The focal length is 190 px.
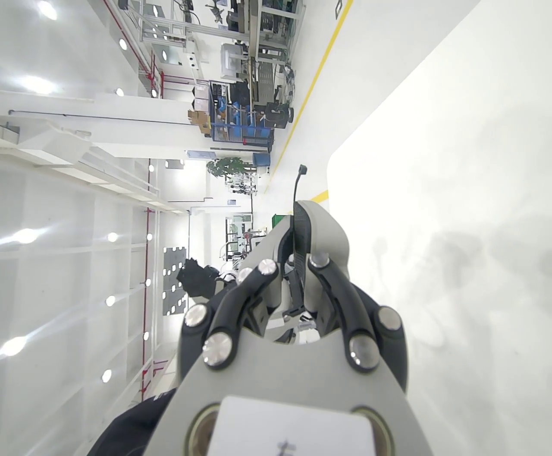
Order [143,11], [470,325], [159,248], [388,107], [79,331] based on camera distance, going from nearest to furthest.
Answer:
[470,325] → [388,107] → [143,11] → [79,331] → [159,248]

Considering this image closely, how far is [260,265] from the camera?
8.7 centimetres

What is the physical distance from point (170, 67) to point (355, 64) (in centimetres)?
667.2

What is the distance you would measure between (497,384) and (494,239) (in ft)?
0.480

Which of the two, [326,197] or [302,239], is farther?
[326,197]

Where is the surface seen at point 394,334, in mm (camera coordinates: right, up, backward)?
(35, -41, -65)

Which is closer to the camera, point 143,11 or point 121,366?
point 143,11

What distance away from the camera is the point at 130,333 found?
546.6 cm

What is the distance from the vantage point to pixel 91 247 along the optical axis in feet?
14.948

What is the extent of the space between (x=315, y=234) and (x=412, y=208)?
264 millimetres

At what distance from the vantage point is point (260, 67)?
3518 millimetres

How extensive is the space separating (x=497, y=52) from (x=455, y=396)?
0.388 m

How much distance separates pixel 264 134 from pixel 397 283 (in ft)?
16.195

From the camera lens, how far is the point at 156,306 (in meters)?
6.244

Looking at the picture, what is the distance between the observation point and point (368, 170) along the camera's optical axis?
40.2cm

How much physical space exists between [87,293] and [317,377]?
654.3 centimetres

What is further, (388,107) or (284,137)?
(284,137)

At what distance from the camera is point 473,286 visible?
8.49 inches

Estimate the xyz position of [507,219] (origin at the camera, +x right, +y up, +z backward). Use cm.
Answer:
(21.1, -0.6, -18.9)

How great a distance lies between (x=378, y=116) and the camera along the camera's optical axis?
0.372 m

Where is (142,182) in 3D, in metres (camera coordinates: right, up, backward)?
(-4.748, 0.961, -6.055)

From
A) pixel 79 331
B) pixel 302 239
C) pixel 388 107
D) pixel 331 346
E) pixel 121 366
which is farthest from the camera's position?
pixel 121 366

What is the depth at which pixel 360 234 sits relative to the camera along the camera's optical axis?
0.427 metres
